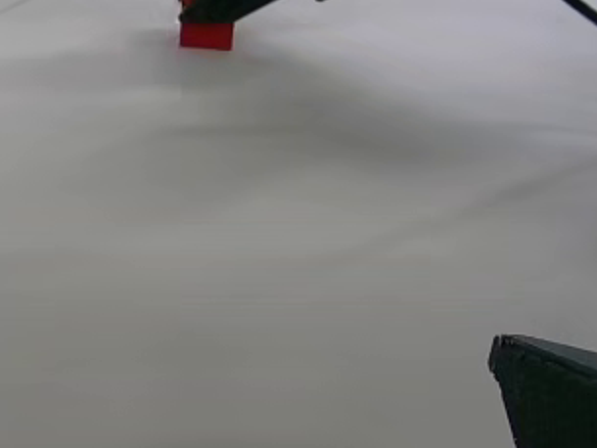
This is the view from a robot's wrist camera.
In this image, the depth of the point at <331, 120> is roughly 14.8 inches.
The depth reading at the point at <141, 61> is 16.2 inches.
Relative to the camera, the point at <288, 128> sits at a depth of 14.4 inches.
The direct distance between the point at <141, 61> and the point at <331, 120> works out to 4.4 inches.
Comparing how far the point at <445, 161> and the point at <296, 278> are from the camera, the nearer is the point at <296, 278>.
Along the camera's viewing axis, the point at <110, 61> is 16.1 inches out.
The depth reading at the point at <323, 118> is 14.8 inches.
